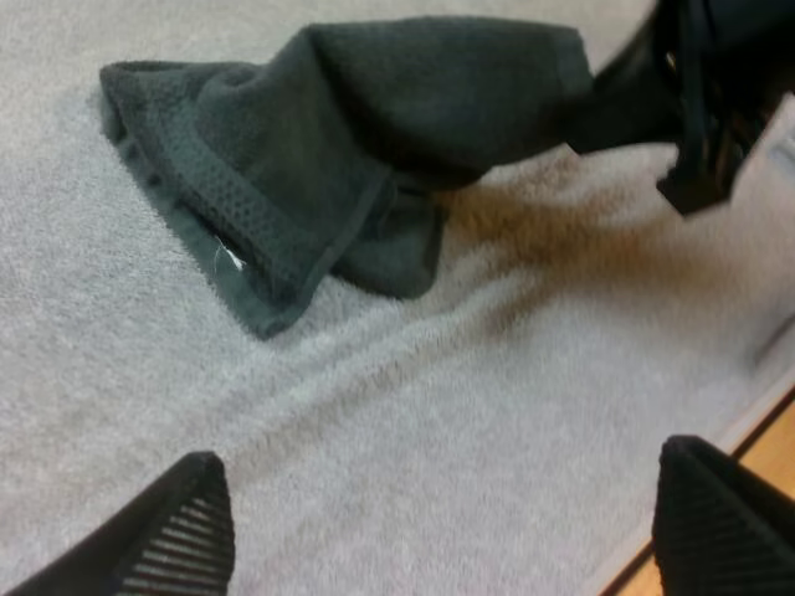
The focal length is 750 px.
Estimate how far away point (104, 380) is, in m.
0.347
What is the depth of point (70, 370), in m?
0.345
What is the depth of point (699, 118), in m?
0.278
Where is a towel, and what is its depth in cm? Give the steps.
Position in the image: (311, 155)
Endpoints: (169, 204), (560, 128)
Size in the image = √((560 - 169)² + (204 - 128)²) = 398 px
Physical size ≈ 20.8 cm
Distance from the camera = focal length · physical size / size in the image = 750 · 20.8 / 398 = 39.2 cm
